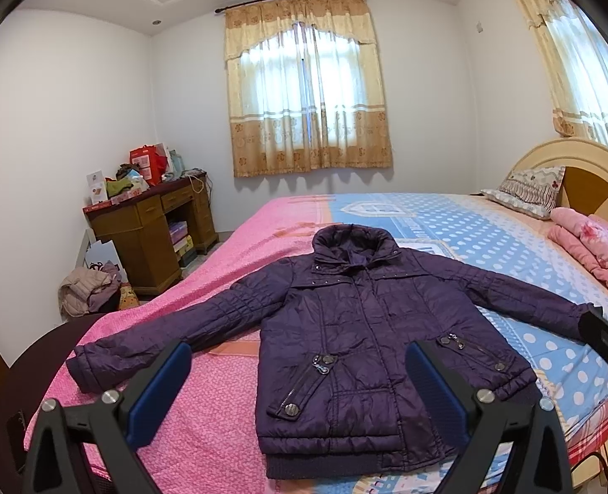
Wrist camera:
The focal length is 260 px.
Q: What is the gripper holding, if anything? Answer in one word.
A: Nothing
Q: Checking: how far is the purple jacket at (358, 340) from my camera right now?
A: 39 centimeters.
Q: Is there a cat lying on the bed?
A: No, there is no cat on the bed.
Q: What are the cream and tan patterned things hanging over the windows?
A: Curtains
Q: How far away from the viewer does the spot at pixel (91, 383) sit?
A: 28 centimeters.
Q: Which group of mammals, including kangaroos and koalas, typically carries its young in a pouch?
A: Marsupials
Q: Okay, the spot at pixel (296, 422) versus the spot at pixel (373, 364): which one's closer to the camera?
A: The spot at pixel (296, 422).
